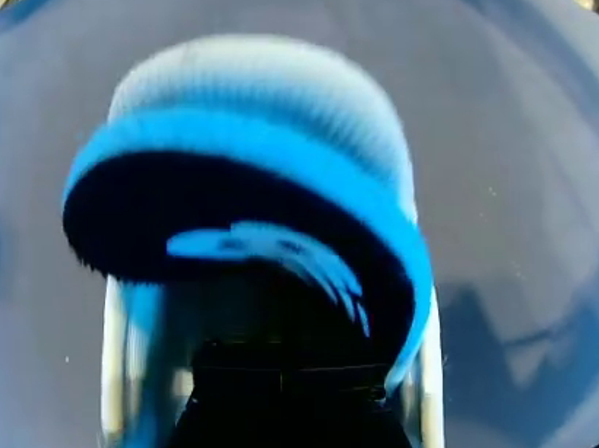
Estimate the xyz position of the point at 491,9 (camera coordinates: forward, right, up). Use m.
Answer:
(0.191, 0.181, 0.190)

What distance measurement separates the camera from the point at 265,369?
69mm

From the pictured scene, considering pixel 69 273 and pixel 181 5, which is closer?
pixel 69 273

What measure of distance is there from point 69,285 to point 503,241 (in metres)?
0.247

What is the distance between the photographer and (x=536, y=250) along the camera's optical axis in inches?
6.04

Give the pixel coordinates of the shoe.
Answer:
[265, 187]

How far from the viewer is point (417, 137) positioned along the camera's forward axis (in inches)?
6.29

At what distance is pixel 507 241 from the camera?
153mm

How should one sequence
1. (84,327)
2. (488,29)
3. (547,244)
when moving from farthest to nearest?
(488,29) > (547,244) > (84,327)

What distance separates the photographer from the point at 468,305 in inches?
5.75

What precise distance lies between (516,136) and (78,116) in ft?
0.951

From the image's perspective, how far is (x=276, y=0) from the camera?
0.568ft

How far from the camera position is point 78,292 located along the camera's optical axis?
0.134 meters

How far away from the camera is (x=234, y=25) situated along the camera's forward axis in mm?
167

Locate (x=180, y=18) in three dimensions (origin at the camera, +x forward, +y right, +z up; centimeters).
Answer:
(16.7, -8.2, 14.0)

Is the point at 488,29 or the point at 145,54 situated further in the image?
the point at 488,29

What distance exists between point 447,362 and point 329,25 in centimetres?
21.5
